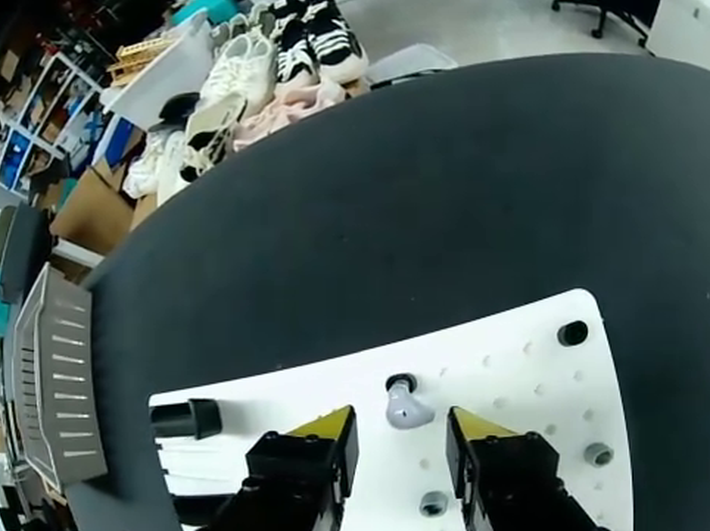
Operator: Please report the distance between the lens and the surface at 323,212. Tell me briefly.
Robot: The surface at 323,212 has a depth from the camera of 18.6cm.
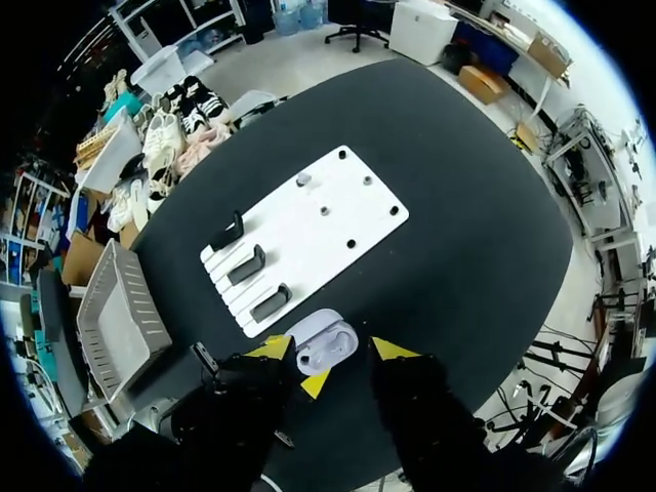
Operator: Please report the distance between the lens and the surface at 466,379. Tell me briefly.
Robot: The surface at 466,379 has a depth from the camera of 26.8cm.
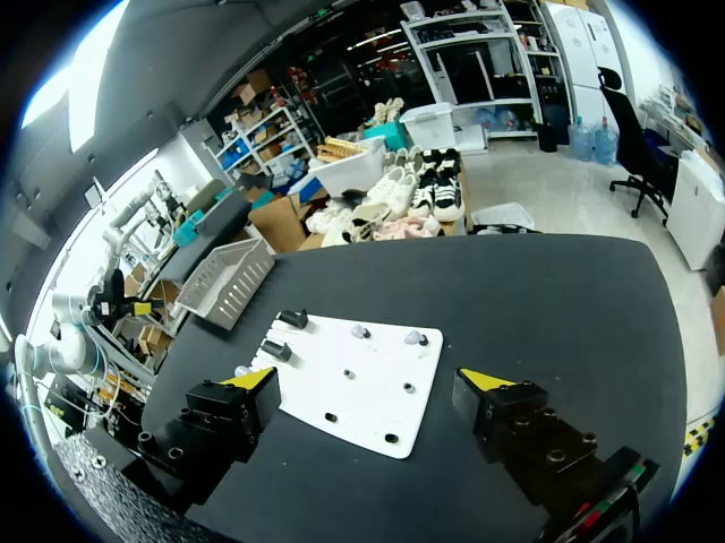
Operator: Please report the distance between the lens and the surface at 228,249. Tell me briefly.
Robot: The surface at 228,249 has a depth from the camera of 65.9cm.
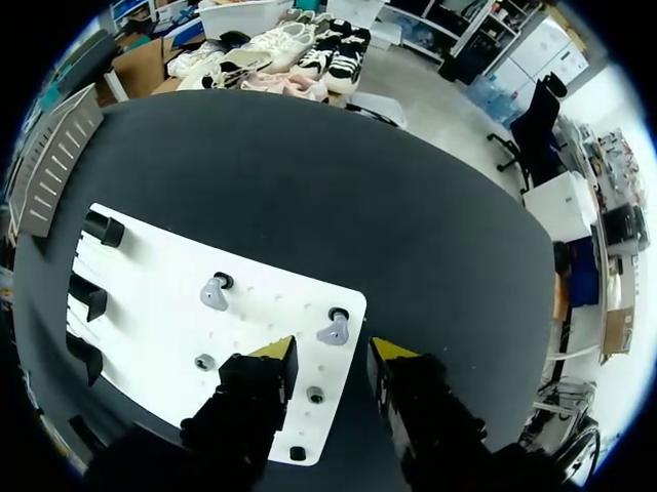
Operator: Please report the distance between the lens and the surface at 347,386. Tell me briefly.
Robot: The surface at 347,386 has a depth from the camera of 14.4cm.
